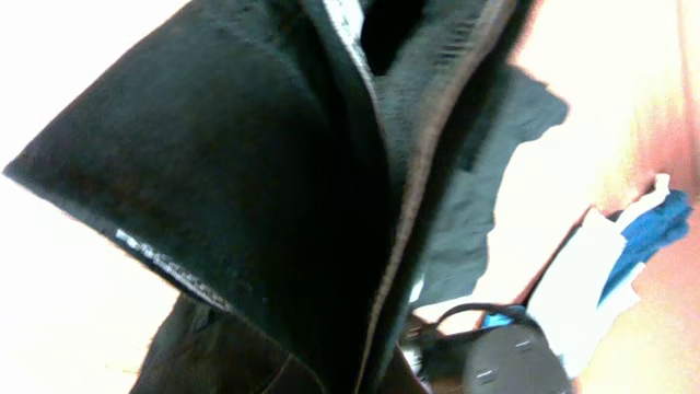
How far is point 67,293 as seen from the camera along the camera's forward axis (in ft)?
0.777

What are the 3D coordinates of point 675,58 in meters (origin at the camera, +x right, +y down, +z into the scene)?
(0.456, -0.196, 0.495)

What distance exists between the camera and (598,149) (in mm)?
505

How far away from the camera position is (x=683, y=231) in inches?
30.16

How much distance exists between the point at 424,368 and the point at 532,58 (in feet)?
1.030

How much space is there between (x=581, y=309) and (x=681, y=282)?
1.327 feet

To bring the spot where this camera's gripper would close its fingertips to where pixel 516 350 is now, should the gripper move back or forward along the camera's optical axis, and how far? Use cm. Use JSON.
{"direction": "forward", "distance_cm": 7.8}

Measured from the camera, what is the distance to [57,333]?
245 mm

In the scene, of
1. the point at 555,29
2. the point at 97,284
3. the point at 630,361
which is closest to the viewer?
the point at 97,284

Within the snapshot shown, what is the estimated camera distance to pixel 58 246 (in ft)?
0.728

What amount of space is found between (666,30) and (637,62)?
2.16 inches

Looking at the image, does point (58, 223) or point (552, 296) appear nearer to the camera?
point (58, 223)

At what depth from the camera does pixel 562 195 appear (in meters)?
0.511

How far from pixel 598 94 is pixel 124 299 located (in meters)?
0.552

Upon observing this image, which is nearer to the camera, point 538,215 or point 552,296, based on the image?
point 538,215

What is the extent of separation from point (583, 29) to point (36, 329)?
552 millimetres

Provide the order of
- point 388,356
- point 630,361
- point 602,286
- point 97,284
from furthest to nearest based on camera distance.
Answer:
point 630,361 → point 602,286 → point 97,284 → point 388,356

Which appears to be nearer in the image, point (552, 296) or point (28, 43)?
point (28, 43)

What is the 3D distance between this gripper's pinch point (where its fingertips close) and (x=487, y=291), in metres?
0.487

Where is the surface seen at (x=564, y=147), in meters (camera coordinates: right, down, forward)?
(0.277, -0.066, 0.457)

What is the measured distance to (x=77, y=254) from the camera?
9.03 inches

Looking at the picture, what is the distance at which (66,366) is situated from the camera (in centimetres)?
25.9

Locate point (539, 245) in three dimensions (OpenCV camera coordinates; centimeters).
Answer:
(29.0, 7.3, 54.3)

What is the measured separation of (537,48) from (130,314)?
1.430 feet

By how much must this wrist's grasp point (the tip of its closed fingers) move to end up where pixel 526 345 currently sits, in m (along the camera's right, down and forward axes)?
(0.088, 0.039, 0.079)

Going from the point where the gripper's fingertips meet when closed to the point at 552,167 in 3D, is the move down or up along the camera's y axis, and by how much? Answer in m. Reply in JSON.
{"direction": "up", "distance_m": 0.073}

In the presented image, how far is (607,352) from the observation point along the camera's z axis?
90.0cm
